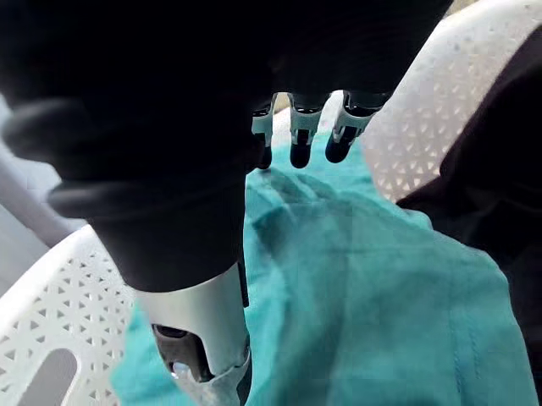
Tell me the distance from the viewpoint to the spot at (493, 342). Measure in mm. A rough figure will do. The distance between the lens and the spot at (493, 342) is 104 mm.
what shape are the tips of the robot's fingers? rounded
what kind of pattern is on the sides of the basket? lots of small triangular holes
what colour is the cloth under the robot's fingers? it's a teal or turquoise colour.
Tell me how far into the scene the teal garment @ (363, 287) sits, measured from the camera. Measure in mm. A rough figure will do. The z-distance from the camera to the teal garment @ (363, 287) is 134 mm.
